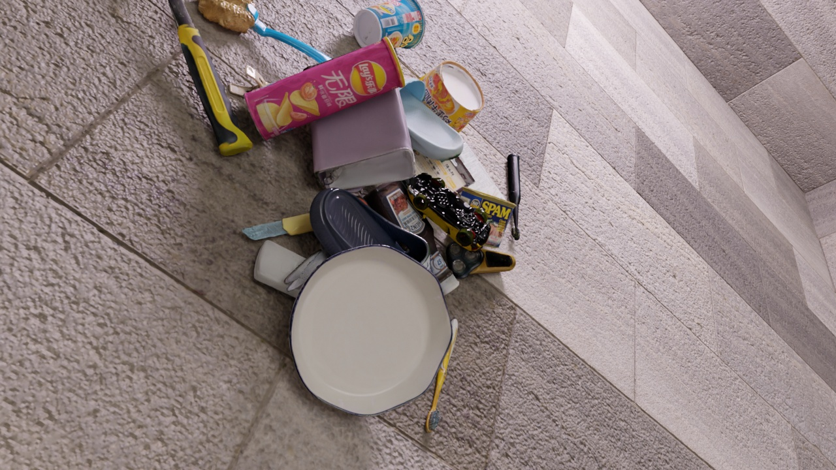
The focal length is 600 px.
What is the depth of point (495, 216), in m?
0.990
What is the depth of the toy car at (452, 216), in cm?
93.5
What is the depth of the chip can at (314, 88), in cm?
82.4
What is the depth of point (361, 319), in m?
0.714
